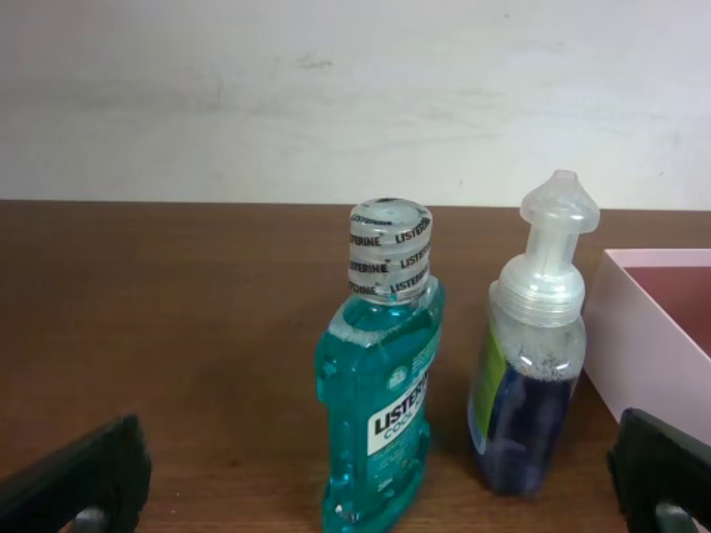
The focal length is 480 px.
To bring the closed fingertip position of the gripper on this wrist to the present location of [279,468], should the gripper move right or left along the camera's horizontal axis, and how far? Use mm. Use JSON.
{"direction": "left", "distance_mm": 50}

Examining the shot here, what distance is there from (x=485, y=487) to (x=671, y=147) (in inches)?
21.24

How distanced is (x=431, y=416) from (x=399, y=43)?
414 millimetres

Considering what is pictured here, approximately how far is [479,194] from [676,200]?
0.274 m

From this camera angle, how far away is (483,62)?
54.6 centimetres

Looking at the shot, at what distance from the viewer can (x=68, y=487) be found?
75mm

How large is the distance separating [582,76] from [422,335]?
19.66 inches

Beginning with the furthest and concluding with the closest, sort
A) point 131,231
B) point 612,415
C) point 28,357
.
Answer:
point 131,231 → point 28,357 → point 612,415

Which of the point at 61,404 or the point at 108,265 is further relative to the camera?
the point at 108,265

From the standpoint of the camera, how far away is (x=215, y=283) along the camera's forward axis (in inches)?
18.18

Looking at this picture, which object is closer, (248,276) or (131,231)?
(248,276)

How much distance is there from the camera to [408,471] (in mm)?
245

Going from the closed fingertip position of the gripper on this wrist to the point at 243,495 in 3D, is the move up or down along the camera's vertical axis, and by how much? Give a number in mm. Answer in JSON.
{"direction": "down", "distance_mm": 94}

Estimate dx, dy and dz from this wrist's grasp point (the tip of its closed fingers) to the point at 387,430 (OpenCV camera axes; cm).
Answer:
(0.9, 3.5, 10.6)

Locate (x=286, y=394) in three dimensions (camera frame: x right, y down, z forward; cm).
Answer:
(-4.7, 8.9, 33.7)

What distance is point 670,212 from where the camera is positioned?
2.058ft

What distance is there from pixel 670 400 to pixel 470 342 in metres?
0.155

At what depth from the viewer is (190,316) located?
1.367 ft

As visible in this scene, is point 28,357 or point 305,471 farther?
point 28,357

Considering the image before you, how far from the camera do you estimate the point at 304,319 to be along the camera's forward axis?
413 millimetres

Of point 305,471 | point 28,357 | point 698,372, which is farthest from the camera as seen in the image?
point 28,357

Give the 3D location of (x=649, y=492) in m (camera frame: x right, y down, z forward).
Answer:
(0.051, 0.039, 0.080)

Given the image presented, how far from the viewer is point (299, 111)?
57.7cm

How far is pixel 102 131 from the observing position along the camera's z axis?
23.14 inches

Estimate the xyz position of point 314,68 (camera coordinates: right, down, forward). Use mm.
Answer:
(-46, -226, 553)

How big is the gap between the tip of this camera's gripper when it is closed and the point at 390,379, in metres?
0.093

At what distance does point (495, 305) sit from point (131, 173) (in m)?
0.526
